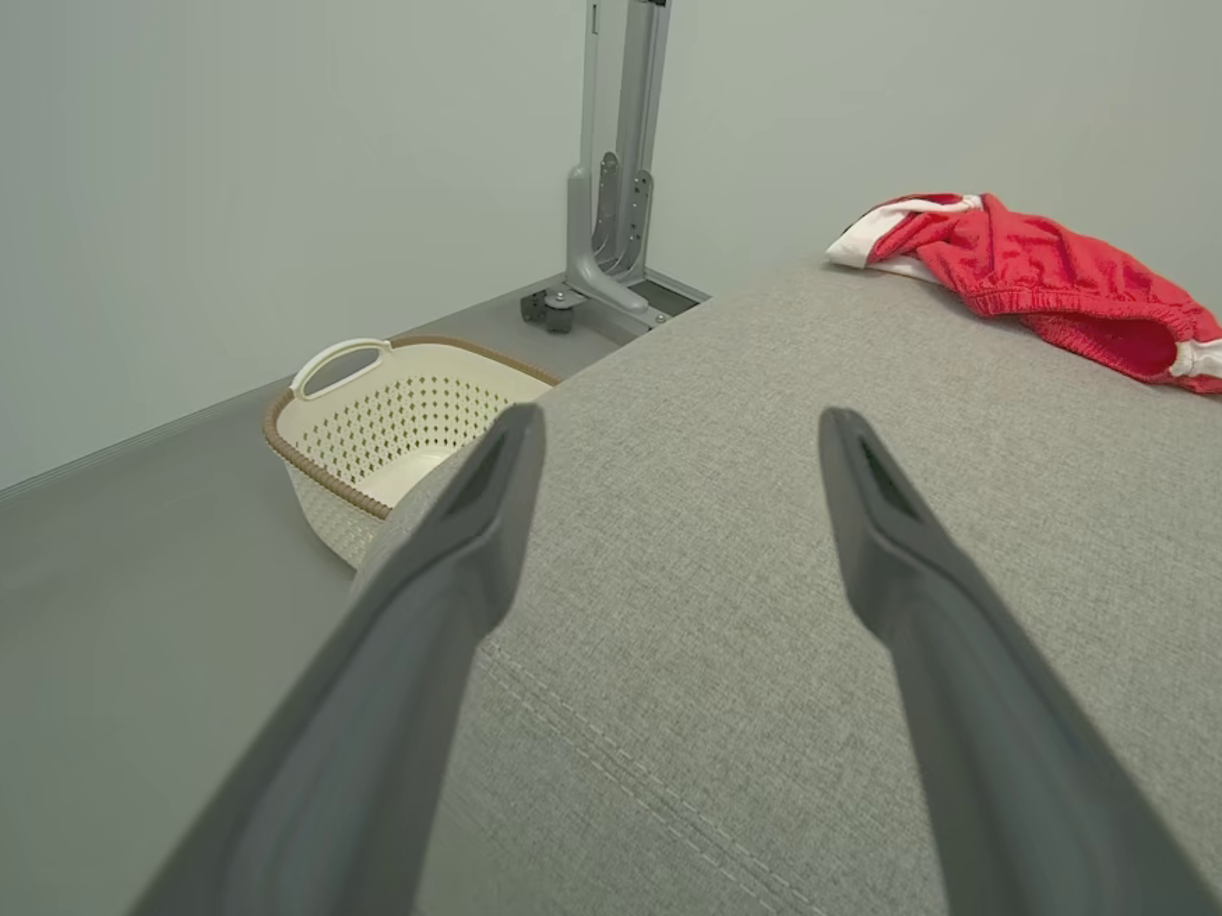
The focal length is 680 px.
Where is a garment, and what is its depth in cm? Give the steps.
Position in the image: (1024, 268)
Edges: (1033, 329), (1071, 232)
Span in the image = √((1071 - 1033)² + (329 - 232)²) = 104 px
True span ≈ 7.1 cm
Depth = focal length × true span / span in the image = 680 × 7.1 / 104 = 46.4 cm
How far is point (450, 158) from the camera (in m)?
0.835
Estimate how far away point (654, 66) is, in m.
1.004
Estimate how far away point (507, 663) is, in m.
0.241
